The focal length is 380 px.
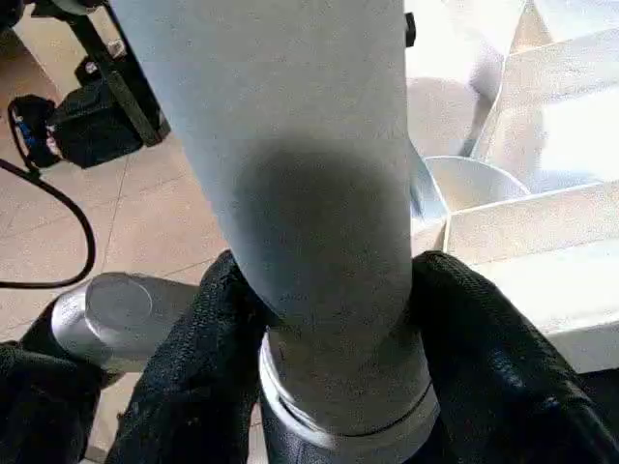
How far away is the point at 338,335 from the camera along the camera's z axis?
0.306 ft

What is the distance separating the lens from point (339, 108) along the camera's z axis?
0.06 m

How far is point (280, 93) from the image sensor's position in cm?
5.9

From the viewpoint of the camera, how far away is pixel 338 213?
0.07 m

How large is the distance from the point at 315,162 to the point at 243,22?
24 mm

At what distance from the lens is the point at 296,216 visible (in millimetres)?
73

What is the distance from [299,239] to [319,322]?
0.99 inches

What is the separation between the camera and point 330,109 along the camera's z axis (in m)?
0.06

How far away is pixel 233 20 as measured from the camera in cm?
5.3

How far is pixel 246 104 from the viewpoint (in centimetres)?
6.1

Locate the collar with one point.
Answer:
(348, 406)

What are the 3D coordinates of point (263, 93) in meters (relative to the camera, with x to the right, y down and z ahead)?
(-0.007, -0.022, 0.059)

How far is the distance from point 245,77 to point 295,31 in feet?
0.03

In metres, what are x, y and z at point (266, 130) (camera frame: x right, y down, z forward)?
(-0.007, -0.017, 0.063)
